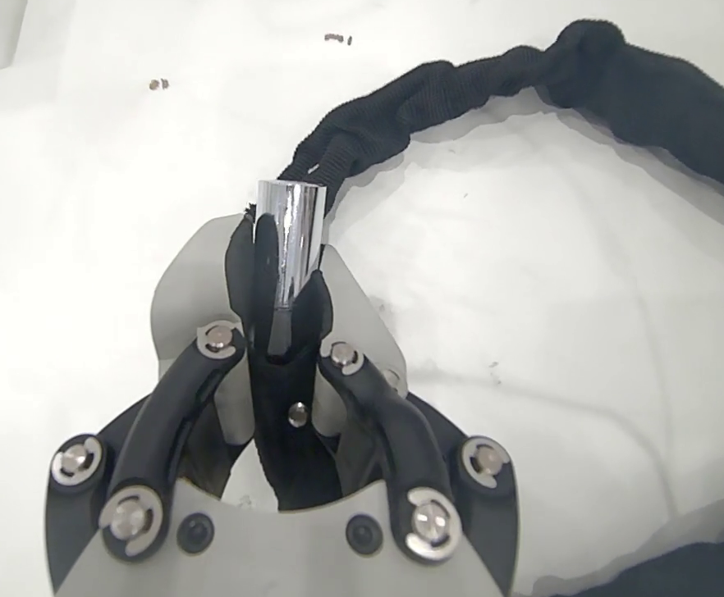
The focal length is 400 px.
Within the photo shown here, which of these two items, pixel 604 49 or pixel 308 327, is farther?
pixel 604 49

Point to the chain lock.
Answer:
(685,103)

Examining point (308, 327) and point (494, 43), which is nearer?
point (308, 327)

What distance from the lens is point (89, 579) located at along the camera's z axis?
51 mm

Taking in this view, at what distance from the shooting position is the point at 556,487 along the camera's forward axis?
134 mm

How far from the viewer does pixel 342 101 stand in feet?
0.493

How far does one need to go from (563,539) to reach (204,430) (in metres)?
0.115

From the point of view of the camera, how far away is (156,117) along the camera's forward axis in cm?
15.1

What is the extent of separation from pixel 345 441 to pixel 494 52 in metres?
0.151

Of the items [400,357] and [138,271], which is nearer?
[400,357]

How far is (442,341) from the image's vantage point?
0.459 ft

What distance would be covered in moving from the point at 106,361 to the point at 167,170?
8.0 centimetres

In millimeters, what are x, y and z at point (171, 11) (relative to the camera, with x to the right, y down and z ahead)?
(-87, -135, 157)

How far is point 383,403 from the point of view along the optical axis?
82 mm

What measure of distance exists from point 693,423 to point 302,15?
20.4 cm

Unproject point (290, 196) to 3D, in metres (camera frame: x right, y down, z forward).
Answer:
(-0.019, -0.027, 0.103)

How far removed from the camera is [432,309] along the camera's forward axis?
0.464ft

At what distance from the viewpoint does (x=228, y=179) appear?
14.7 centimetres
